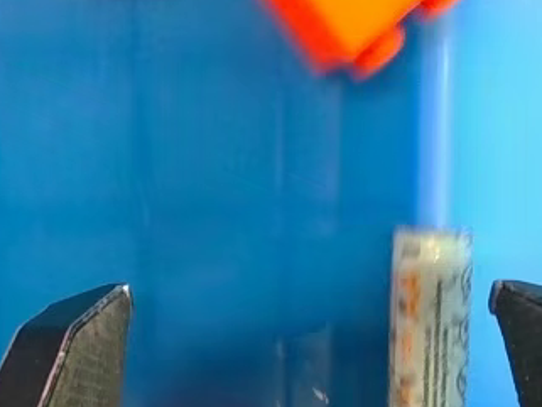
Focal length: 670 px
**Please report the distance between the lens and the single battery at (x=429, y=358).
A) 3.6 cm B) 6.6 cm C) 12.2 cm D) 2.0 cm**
C

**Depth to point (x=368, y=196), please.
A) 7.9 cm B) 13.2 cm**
B

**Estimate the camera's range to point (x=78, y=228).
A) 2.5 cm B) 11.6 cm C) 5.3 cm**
B

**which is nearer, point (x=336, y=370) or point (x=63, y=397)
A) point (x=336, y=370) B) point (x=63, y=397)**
B

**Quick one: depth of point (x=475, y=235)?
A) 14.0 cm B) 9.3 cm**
A

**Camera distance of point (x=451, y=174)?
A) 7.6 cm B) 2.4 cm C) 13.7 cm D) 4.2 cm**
C

